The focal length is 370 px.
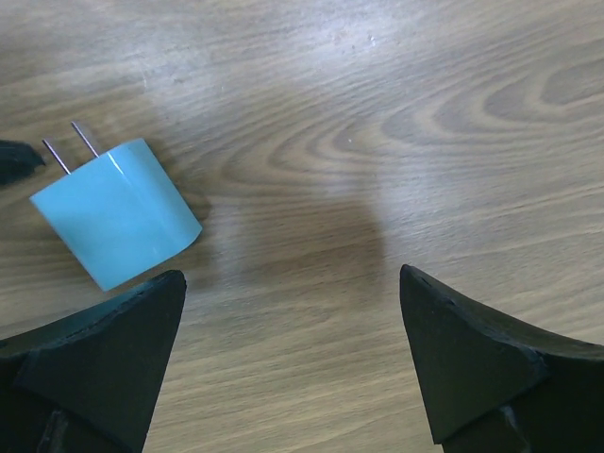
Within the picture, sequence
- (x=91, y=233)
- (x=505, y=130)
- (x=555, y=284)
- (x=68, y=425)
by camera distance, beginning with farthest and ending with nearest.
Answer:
(x=555, y=284) > (x=505, y=130) > (x=91, y=233) > (x=68, y=425)

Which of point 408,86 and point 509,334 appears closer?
point 509,334

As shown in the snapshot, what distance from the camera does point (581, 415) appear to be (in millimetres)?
55

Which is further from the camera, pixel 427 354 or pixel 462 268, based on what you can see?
pixel 462 268

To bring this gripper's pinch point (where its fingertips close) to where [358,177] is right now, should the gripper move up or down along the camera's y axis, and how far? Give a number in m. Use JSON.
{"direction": "up", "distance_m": 0.041}

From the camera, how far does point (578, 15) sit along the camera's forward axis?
141 mm

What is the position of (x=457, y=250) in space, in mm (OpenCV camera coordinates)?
(70, 10, 170)

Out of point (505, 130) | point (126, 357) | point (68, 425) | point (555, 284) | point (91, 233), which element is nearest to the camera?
point (68, 425)

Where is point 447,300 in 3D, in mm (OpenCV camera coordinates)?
(40, 20, 103)

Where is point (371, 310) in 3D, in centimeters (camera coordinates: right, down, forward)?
(3.2, 3.8, 17.7)

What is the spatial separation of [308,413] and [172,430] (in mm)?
72

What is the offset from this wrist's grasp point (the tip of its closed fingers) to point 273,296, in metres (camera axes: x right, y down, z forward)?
(-0.009, 0.012, 0.023)

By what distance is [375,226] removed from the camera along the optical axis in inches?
6.45

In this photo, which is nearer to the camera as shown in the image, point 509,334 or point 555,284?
point 509,334

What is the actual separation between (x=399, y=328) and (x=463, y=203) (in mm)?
67

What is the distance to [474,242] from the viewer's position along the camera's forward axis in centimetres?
16.9

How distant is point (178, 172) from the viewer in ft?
0.50

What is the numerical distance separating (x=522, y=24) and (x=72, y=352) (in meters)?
0.18

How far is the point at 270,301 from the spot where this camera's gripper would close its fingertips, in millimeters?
30

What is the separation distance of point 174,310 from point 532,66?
16.8 cm

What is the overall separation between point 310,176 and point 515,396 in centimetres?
10.9

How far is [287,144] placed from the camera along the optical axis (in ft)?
0.49

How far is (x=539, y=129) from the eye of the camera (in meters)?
0.15

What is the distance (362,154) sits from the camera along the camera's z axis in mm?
153

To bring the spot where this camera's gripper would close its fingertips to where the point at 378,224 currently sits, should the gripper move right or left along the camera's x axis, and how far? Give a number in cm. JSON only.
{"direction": "right", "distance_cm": 3.8}

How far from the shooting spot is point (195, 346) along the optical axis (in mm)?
179
